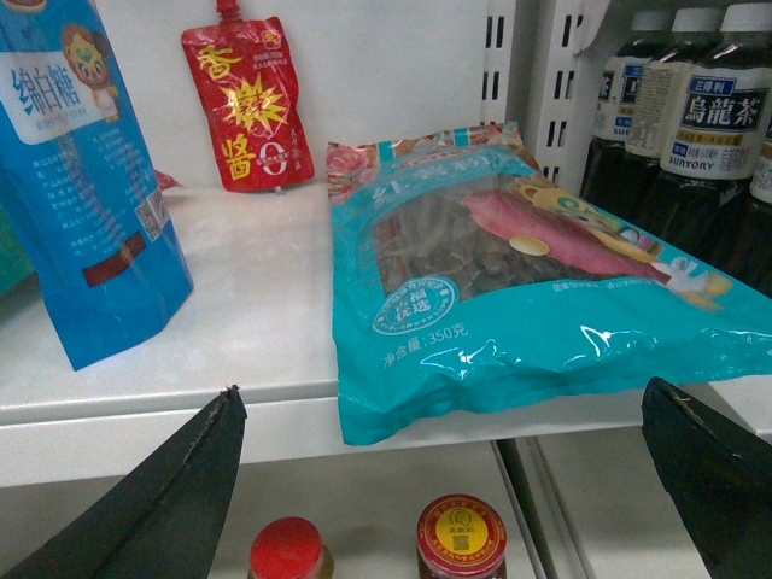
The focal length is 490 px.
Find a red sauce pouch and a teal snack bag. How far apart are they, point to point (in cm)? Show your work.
Red sauce pouch: pixel (239, 60), depth ≈ 44.1 cm
Teal snack bag: pixel (81, 199), depth ≈ 21.7 cm
Difference in the image plane ≈ 17.5 cm
Depth difference = 44.1 − 21.7 = 22.4 cm
Straight-line distance = √(difference in the image plane² + depth difference²) = √(17.5² + 22.4²) = 28.4 cm
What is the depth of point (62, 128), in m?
0.216
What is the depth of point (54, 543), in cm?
6.2
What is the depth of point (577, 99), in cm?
50.6
